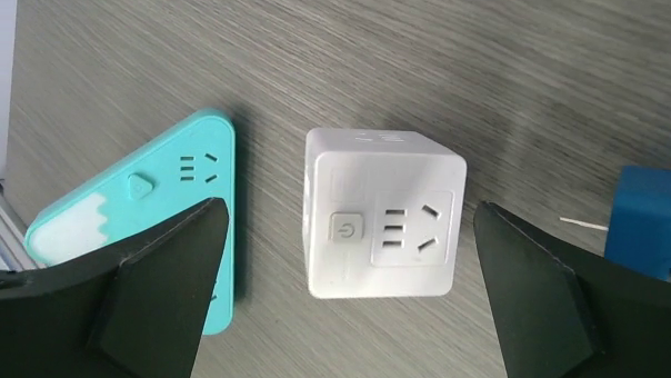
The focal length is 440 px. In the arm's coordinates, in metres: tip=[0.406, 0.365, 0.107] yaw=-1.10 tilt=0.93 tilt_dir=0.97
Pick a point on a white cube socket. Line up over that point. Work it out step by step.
White cube socket: pixel (383, 230)
Going straight down, the gripper lands at: (369, 202)
Gap right in the image ≈ 0.003 m
Gap up in the image ≈ -0.012 m
Image right, in the arm's axes = (cos(yaw), sin(yaw)) = (cos(-1.10), sin(-1.10)) = (0.454, -0.891)
Image up, in the arm's axes = (-sin(yaw), cos(yaw)) = (0.891, 0.454)
Move = gap right · image right + gap up · image up = 0.003 · (0.454, -0.891) + (-0.012) · (0.891, 0.454) = (-0.009, -0.008) m
Target = tip + move = (0.406, 0.365) + (-0.009, -0.008) = (0.397, 0.357) m
Distance to move = √((-0.009)² + (-0.008)²) = 0.012 m
Lined up to begin with (within 0.02 m)? 0.012 < 0.02, so yes
